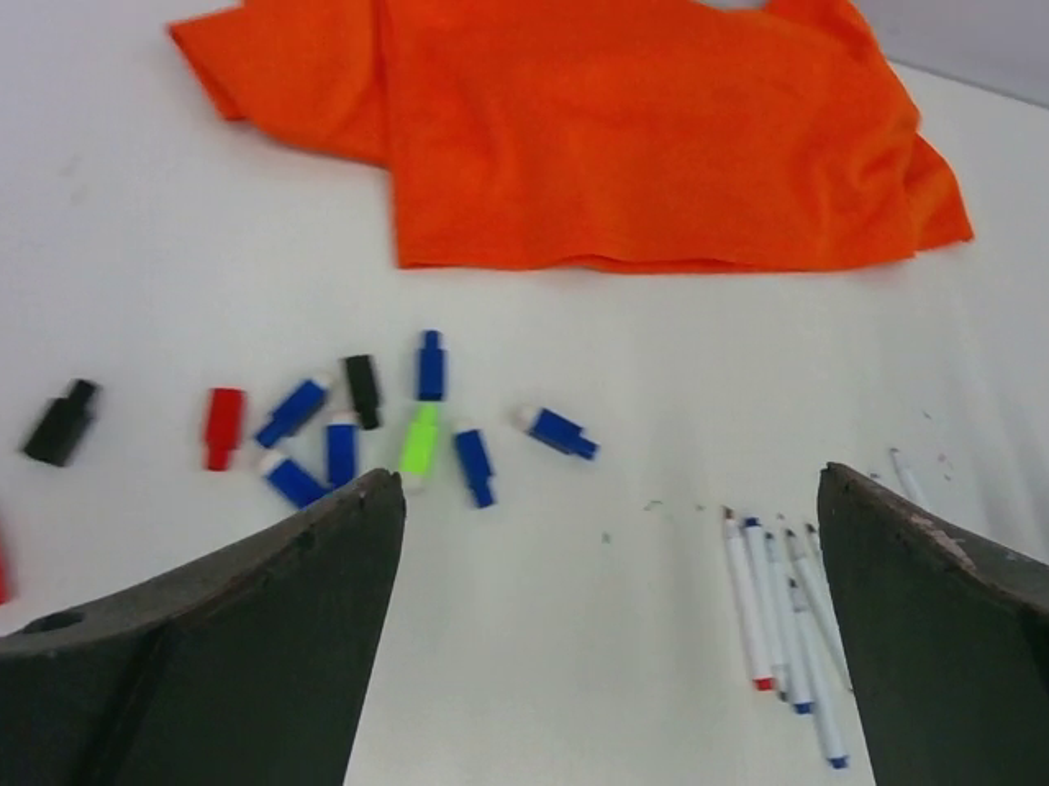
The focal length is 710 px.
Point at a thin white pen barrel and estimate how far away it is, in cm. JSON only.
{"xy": [744, 596], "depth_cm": 34.8}
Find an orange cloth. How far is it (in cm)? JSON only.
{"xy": [610, 135], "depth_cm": 41.2}
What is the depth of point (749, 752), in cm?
31.8
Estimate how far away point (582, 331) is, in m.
0.379
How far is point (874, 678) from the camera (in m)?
0.116
